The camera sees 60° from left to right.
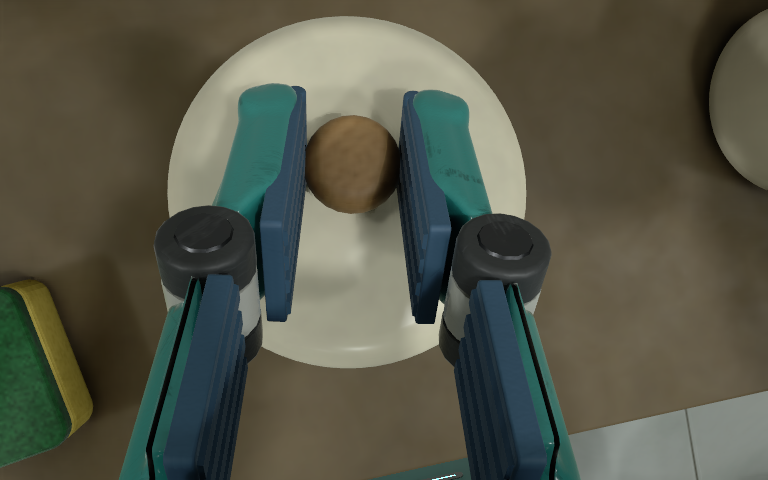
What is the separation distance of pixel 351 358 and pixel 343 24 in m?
0.08

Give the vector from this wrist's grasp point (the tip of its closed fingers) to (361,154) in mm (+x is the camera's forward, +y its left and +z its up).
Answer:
(5, -1, 5)

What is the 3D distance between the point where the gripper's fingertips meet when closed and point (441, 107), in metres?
0.02

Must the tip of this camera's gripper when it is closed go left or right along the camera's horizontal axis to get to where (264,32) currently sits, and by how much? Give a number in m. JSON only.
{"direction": "left", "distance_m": 0.044}

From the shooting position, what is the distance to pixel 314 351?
15.8 cm

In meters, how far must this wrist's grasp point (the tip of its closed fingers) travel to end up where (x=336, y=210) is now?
0.01

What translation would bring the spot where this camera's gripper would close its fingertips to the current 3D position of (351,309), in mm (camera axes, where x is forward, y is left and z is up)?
(21, 1, -29)

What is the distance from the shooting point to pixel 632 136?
296 millimetres

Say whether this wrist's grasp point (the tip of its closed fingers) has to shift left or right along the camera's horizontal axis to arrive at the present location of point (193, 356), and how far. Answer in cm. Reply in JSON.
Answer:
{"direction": "left", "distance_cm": 1.8}

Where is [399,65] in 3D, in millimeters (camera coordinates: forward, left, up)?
(166, -4, 43)

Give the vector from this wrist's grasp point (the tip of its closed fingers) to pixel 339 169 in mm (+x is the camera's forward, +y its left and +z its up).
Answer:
(4, 3, 2)

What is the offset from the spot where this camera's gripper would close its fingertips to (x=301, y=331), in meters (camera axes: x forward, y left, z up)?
(0.021, 0.013, -0.034)

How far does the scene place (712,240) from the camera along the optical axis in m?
0.30

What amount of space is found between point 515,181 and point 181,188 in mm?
81

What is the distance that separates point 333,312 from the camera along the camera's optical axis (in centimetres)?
15.7

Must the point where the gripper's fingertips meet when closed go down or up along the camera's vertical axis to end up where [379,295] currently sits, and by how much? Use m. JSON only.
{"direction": "down", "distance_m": 0.026}

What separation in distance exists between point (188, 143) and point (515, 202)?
81 mm

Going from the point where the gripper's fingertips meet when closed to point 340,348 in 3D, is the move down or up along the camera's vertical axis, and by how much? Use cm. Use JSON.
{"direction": "down", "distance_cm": 3.8}

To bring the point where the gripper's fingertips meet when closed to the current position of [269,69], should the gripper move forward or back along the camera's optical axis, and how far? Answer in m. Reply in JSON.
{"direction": "forward", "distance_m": 0.028}

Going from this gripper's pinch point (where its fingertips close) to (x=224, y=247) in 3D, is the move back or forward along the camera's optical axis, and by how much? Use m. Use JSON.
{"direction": "back", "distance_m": 0.037}
